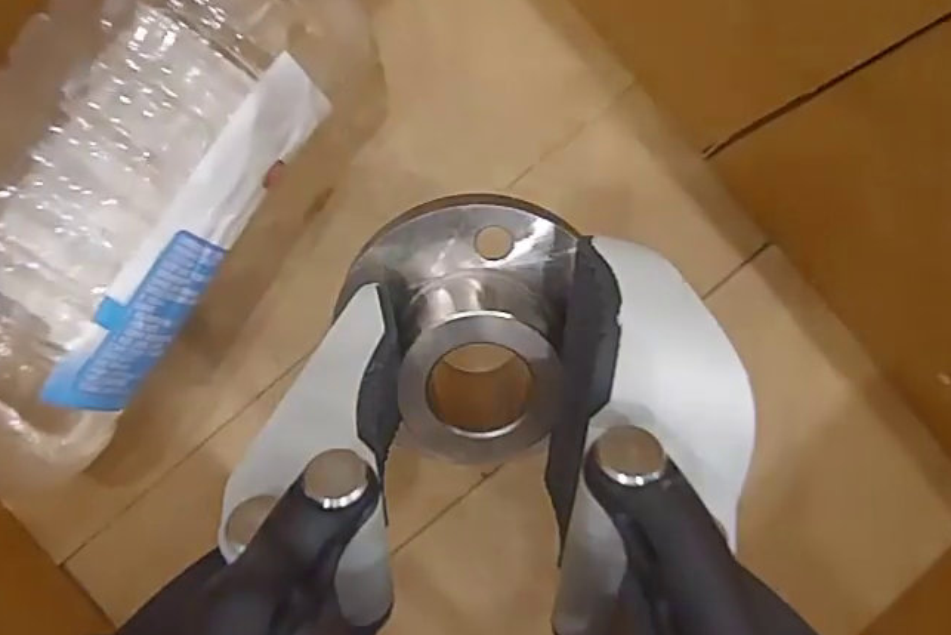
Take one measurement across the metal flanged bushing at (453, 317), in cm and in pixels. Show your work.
Actual span ≈ 5.0 cm
Edge pixels: (438, 455), (468, 195)
Span in pixels = √((468 − 438)² + (455 − 195)²) = 262 px
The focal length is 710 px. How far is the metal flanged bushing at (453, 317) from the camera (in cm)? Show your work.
Depth = focal length × actual span ÷ span in pixels = 710 × 5.0 ÷ 262 = 13.5 cm
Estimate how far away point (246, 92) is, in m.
0.157
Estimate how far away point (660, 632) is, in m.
0.072
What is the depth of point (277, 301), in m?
0.209
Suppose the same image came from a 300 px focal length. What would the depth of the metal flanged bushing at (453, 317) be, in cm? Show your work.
Depth = focal length × actual span ÷ span in pixels = 300 × 5.0 ÷ 262 = 5.7 cm
